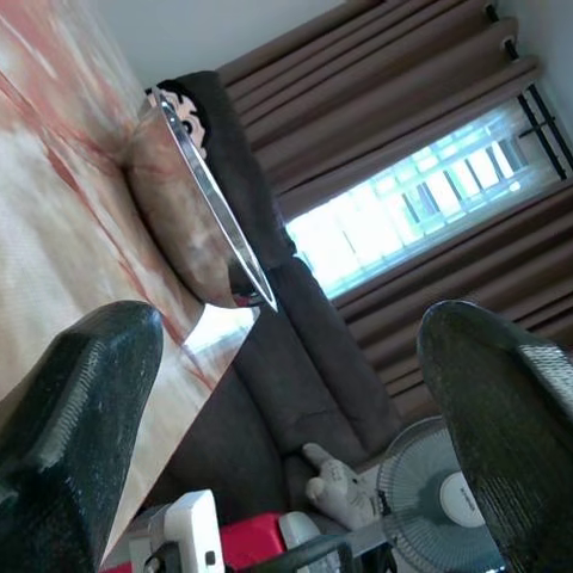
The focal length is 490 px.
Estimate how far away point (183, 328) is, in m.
0.294
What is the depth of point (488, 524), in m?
0.079
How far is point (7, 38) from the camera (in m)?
0.243
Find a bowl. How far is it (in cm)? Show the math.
Position in the image: (185, 211)
Endpoints: (137, 127), (240, 306)
Size in pixels = √((240 - 137)² + (306 - 127)²) = 207 px
Physical size ≈ 13.9 cm
Distance from the camera = focal length · physical size / size in pixels = 490 · 13.9 / 207 = 32.9 cm
